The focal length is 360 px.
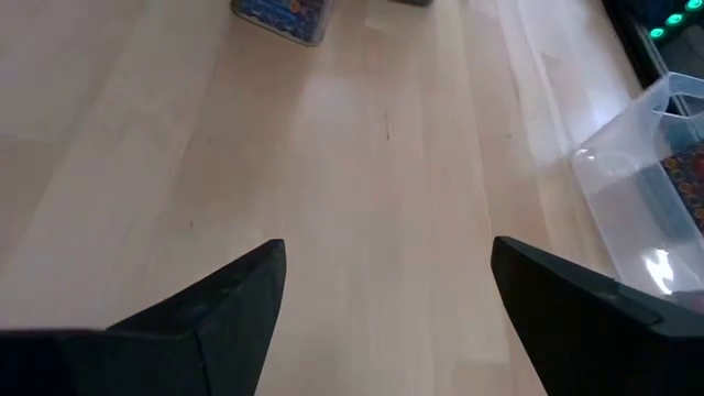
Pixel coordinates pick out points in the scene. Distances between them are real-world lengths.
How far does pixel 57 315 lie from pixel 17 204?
0.167ft

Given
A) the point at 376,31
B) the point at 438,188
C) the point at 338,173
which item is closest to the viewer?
the point at 338,173

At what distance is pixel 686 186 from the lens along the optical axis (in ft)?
0.922

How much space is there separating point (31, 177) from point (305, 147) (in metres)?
0.126

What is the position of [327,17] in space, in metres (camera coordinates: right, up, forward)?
(-0.018, 0.126, 0.249)

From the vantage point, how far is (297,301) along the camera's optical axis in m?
0.170

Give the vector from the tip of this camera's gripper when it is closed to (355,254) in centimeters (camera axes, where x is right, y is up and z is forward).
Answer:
(-0.9, -1.1, 8.2)

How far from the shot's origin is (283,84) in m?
0.225

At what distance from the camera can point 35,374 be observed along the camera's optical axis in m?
0.038

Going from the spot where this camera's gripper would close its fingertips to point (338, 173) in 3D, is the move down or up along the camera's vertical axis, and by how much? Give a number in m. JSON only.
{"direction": "up", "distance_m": 0.033}

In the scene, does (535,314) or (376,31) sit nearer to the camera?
(535,314)

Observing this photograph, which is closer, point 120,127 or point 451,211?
point 120,127

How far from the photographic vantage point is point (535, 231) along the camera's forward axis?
24.4 cm

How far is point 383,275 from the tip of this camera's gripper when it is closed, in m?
0.085

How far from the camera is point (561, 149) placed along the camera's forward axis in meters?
0.297

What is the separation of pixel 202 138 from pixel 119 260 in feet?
0.237

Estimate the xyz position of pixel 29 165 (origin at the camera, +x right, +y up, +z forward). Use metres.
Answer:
(-0.141, 0.014, 0.156)

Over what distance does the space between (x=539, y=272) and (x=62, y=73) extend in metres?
0.226

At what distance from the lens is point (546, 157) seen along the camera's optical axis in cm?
28.5

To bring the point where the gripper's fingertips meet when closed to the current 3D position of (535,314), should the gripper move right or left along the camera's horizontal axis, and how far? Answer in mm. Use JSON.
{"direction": "right", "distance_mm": 33}

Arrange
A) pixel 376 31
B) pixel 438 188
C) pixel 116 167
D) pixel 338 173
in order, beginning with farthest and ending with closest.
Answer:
pixel 376 31
pixel 438 188
pixel 338 173
pixel 116 167

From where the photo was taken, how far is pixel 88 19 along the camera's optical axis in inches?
7.78

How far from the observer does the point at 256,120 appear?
0.207 meters

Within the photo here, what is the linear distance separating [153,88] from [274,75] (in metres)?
0.069

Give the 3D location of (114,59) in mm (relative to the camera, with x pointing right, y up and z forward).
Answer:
(-128, 75, 192)

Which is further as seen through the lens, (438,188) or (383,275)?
(438,188)

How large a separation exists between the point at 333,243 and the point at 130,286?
0.093 m
